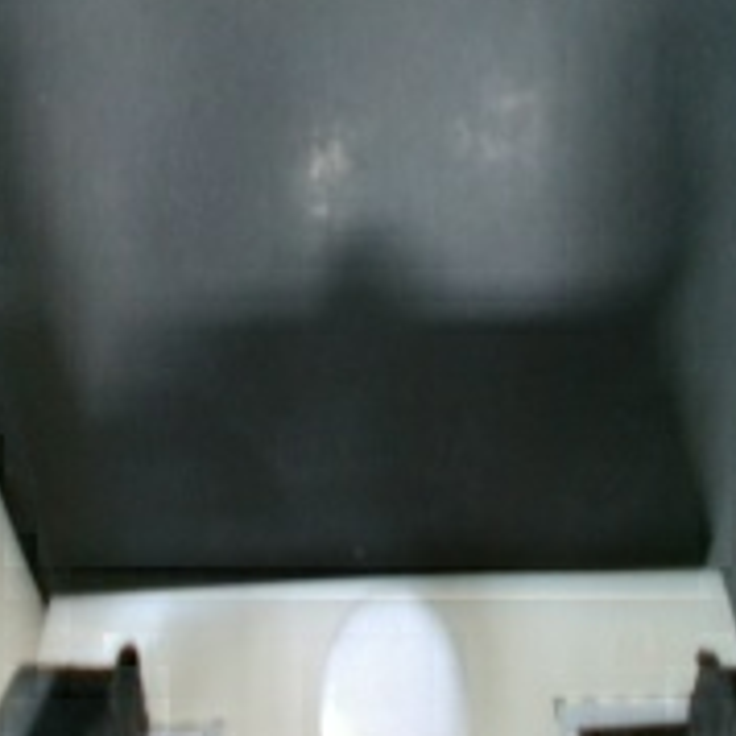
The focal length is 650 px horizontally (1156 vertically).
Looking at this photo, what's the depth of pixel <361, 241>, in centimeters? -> 8.5
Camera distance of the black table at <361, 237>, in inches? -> 3.3
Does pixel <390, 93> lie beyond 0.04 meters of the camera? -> yes
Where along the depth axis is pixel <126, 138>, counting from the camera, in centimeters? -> 7.8
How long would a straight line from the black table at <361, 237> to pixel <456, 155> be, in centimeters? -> 1.4
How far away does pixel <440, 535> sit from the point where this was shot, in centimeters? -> 10.8
